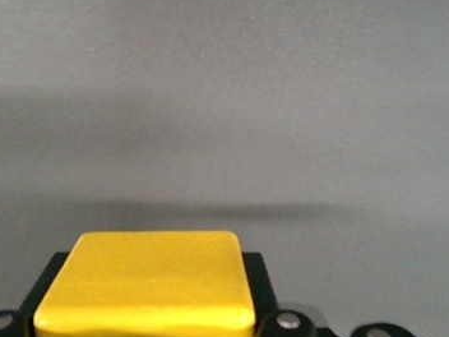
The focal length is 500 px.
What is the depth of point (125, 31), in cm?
22.1
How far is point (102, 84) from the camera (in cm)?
22.4
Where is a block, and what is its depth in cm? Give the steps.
Location: (146, 312)
Endpoints: (33, 322), (255, 322)
Size in the image = 255 - 33 = 222 px
Actual size ~ 5.0 cm
Distance = focal length * actual size / size in the image = 500 * 5.0 / 222 = 11.3 cm
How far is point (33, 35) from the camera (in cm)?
22.0
